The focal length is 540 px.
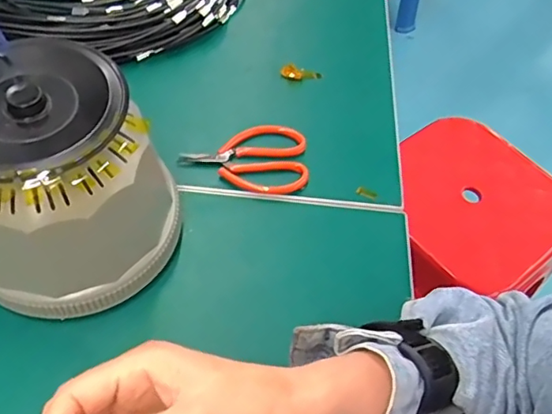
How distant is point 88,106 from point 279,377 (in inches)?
7.81

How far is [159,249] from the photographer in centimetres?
41.2

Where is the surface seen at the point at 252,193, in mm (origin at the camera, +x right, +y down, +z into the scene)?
(-21, -12, 476)

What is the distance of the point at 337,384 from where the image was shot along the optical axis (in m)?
0.280

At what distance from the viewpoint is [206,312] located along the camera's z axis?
1.430ft

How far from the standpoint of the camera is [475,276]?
89.0 centimetres

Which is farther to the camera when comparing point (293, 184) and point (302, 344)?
point (293, 184)

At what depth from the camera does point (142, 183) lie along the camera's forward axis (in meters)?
0.410

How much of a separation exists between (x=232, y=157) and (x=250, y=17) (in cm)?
22.9

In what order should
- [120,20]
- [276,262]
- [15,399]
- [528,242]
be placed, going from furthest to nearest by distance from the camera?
[528,242] > [120,20] > [276,262] > [15,399]

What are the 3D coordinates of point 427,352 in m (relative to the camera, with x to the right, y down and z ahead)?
(0.089, 0.086, 0.318)

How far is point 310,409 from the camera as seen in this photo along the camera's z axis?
0.265 m

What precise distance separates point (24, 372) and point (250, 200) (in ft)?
0.713

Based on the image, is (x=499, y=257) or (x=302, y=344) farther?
(x=499, y=257)

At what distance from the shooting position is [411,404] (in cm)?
30.6

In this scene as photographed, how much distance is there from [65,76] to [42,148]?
56 mm

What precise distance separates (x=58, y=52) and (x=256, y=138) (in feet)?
0.682

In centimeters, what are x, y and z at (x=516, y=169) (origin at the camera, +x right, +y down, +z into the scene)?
(38.9, -6.1, 87.5)

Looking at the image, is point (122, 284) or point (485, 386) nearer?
point (485, 386)

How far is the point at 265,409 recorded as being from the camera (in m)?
0.246

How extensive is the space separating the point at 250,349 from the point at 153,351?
191 millimetres

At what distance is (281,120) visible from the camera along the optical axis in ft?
1.906

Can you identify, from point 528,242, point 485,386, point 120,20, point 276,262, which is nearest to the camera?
point 485,386
